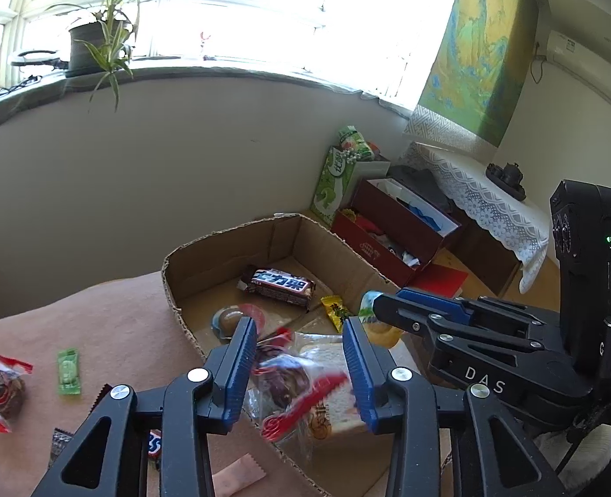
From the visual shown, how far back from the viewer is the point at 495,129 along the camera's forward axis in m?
1.41

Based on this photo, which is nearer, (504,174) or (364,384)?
(364,384)

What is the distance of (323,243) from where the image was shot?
0.29 meters

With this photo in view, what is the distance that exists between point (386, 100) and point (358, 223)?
0.44 metres

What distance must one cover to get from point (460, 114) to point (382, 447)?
1.41 metres

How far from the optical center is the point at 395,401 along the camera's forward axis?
0.223 feet

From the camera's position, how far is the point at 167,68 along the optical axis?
15.75 inches

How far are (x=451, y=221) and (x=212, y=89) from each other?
765 mm

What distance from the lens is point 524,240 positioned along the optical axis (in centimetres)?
72.3

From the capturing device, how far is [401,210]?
2.359 ft

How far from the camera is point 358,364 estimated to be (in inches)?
3.36

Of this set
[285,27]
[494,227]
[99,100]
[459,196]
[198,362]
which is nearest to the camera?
[198,362]

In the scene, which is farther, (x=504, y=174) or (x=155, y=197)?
(x=504, y=174)

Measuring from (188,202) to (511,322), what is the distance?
688 millimetres

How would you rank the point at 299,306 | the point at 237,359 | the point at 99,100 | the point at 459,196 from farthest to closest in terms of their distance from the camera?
1. the point at 459,196
2. the point at 99,100
3. the point at 299,306
4. the point at 237,359

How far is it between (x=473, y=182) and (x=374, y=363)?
1.03m

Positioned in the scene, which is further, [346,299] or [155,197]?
[155,197]

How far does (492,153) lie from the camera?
1.61 metres

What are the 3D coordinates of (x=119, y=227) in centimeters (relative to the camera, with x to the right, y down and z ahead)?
(-45.7, -5.4, 54.4)

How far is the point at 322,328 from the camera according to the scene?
258 millimetres

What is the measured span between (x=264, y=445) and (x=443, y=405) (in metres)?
0.16

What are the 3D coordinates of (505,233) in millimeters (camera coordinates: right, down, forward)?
(733, -60, 782)

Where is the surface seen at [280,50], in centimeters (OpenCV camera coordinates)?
(-12.8, -107.3, 116.0)
